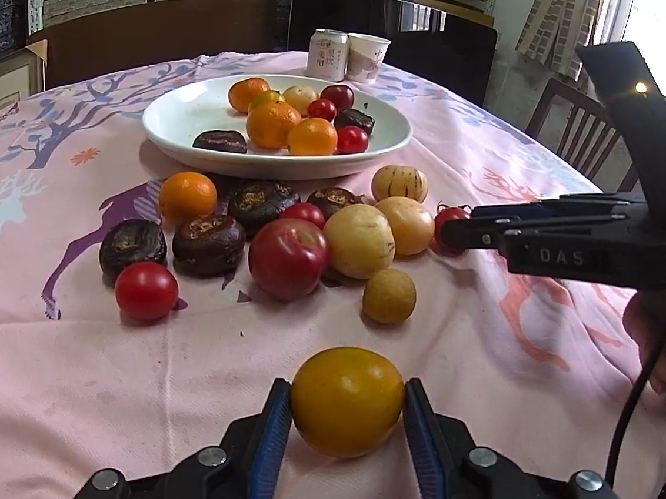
Prompt: If the robot finishes with the small red tomato at pixel [146, 288] and moves on to the small brown-yellow fruit at pixel [388, 301], is its sideways motion in the image to the left or right?
Response: right

Prompt: Tap the small red tomato at pixel [146, 288] on its left side, camera view. Does the small red tomato at pixel [146, 288] end up farther or closer, relative to the paper cup?
Response: closer

Prompt: Suppose the image is a map with north at the top. Is the paper cup north of the small brown-yellow fruit at pixel [388, 301]?
Response: yes

Prompt: Stretching a string straight from the camera to each, which of the small brown-yellow fruit at pixel [388, 301] or the paper cup needs less string?
Response: the small brown-yellow fruit

